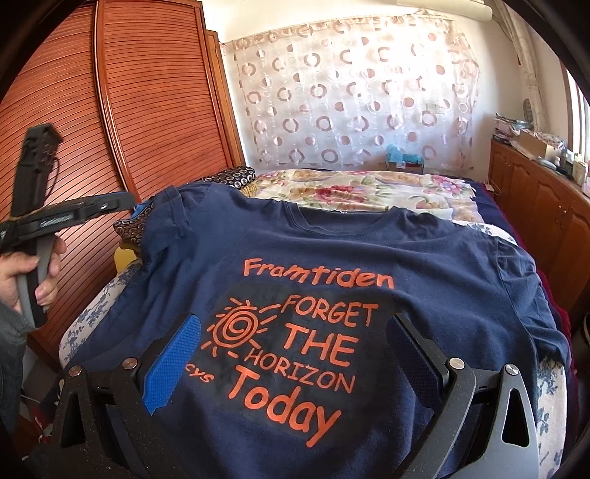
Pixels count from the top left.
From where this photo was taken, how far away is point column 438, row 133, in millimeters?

1466

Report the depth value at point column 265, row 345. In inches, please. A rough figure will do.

9

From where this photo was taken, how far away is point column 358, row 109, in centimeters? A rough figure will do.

164

